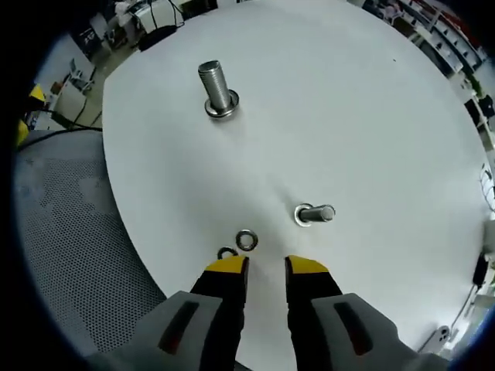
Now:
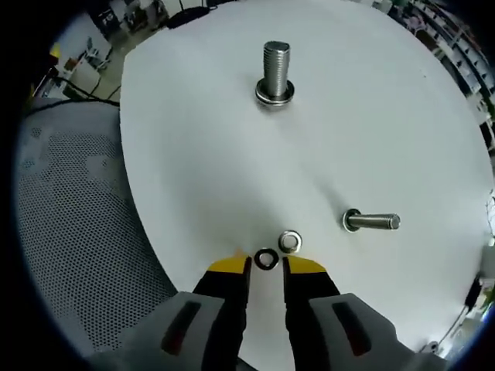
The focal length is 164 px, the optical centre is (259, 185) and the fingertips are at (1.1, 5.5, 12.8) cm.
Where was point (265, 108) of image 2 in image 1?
[215, 120]
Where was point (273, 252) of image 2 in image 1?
[232, 250]
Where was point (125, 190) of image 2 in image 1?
[114, 207]
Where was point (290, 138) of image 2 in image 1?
[239, 144]
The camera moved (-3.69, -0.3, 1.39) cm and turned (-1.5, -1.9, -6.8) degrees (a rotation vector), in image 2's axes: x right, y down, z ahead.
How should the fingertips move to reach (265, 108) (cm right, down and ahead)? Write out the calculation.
Same point in image 1: (215, 120)
Lens distortion: too large to triangulate
Depth: about 14.8 cm
Right of the camera: about 0.6 cm
Down from the camera: about -7.5 cm
From the fingertips = (right, down, depth) - fingertips = (0.6, -7.5, 14.8) - (1.1, 5.5, 12.8) = (-0.5, -13.0, 2.0) cm
Between the fingers? no
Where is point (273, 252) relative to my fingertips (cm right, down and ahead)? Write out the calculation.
Same point in image 1: (232, 250)
Lens distortion: too large to triangulate
Depth: about 12.4 cm
Right of the camera: about 1.1 cm
Down from the camera: about 5.4 cm
From the fingertips = (right, down, depth) - fingertips = (1.1, 5.4, 12.4) - (1.1, 5.5, 12.8) = (0.0, -0.1, -0.4) cm
Between the fingers? yes
